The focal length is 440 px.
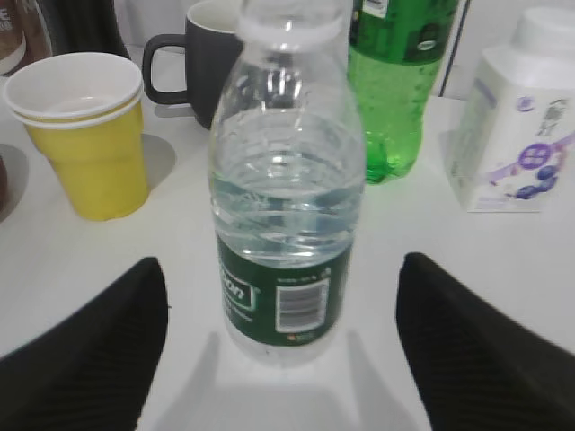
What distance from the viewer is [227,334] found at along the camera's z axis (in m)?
0.214

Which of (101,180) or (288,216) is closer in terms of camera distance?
(288,216)

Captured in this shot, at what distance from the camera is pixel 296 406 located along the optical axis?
0.190 metres

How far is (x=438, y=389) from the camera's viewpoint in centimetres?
9.7

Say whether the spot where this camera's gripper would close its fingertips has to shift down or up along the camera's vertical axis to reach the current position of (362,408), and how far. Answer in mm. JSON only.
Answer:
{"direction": "down", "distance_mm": 64}

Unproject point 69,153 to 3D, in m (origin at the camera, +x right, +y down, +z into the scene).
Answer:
(-0.114, -0.024, 0.231)

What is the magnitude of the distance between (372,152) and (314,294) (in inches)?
6.02

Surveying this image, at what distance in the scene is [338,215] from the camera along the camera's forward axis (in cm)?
14.5

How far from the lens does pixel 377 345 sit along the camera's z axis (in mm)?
211

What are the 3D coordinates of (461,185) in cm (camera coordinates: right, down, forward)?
(11.1, -0.9, 28.7)

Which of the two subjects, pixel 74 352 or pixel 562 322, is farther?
pixel 562 322

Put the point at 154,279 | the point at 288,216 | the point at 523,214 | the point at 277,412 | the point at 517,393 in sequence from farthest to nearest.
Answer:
the point at 523,214, the point at 277,412, the point at 288,216, the point at 154,279, the point at 517,393

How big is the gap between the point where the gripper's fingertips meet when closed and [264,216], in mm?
28

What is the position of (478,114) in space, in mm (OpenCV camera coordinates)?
(115, -52, 269)

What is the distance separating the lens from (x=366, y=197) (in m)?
0.287

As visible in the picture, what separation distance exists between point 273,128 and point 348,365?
12.3cm

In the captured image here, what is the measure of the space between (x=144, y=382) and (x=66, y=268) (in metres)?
0.166

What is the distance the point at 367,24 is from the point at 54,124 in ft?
0.554

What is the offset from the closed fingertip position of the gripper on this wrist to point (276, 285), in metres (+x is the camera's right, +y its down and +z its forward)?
(-0.003, 0.005, 0.032)

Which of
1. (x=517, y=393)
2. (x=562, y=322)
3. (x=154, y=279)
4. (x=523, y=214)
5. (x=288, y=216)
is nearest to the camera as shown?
(x=517, y=393)

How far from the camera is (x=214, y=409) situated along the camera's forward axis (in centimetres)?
18.9

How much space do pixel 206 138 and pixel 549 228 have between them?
0.241 m

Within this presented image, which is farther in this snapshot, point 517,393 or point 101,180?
point 101,180

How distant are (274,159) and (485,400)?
0.086 meters

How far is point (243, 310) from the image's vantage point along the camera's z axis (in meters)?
0.171

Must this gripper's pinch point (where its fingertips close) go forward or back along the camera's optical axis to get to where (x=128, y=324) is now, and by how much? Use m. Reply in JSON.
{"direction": "back", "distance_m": 0.027}

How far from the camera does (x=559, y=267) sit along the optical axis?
0.814 feet
